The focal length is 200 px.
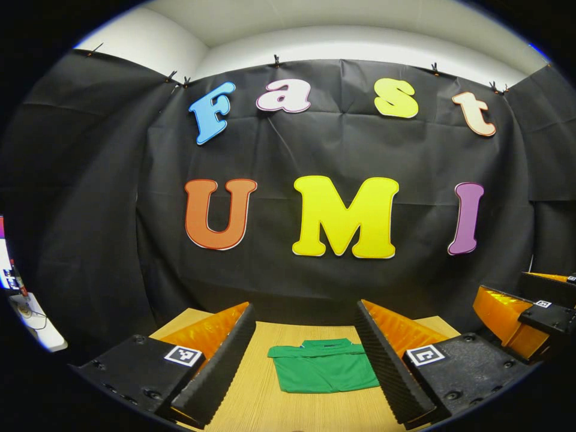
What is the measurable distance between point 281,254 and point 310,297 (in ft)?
0.543

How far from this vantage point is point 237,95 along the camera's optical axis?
48.1 centimetres

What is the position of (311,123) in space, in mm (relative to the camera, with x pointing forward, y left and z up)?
(461, -56, 283)

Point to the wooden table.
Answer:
[263,408]

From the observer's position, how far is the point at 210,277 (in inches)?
20.24

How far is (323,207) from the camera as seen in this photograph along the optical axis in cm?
47.2

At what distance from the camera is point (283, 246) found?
1.608 feet

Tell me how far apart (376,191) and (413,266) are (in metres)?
0.270

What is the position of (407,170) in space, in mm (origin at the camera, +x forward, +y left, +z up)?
(440, -325, 145)

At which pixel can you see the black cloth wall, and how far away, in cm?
(336, 288), 47.9 cm

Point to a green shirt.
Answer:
[323, 369]

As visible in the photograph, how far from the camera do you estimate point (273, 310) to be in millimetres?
504

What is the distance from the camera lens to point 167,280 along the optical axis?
1.740 feet

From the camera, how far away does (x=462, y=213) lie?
1.295ft

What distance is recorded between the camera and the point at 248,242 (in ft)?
1.637

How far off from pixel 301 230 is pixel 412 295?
16.42 inches

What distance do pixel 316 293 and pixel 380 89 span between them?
28.84 inches
